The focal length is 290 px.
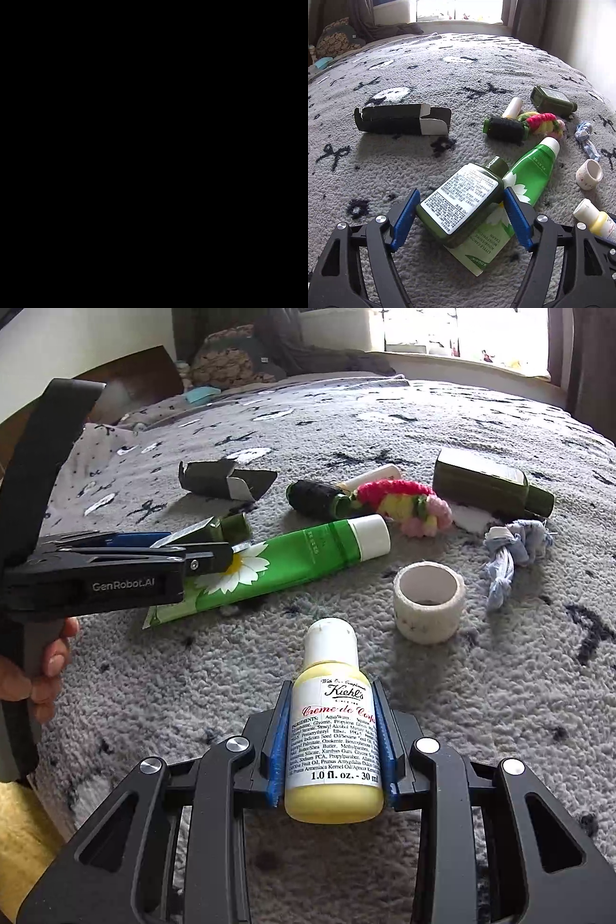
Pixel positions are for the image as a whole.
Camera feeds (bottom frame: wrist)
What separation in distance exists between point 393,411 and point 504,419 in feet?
0.719

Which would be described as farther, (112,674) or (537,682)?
(112,674)

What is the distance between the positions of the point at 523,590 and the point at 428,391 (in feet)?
2.606

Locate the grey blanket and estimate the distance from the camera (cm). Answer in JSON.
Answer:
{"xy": [543, 709], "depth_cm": 9.3}

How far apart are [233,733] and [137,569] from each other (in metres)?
0.081

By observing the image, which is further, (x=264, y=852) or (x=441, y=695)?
(x=441, y=695)

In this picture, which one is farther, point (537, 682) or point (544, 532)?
point (544, 532)

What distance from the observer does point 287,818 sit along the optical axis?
91mm

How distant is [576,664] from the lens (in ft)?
0.328

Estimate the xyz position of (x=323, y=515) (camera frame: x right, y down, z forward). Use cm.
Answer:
(1.0, -7.3, 20.4)

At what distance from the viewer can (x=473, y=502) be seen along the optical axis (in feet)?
0.632

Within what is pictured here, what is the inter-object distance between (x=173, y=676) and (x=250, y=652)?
4.6 centimetres

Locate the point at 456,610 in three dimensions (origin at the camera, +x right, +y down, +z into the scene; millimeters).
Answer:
(65, -3, 115)

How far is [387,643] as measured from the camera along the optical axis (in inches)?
5.35

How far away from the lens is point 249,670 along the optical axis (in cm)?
14.1

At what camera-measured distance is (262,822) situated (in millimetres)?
91

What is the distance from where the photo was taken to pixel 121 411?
94.7 centimetres

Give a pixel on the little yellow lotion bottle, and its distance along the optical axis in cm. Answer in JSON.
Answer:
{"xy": [334, 734], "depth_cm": 8.1}

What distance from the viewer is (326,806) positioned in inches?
2.63
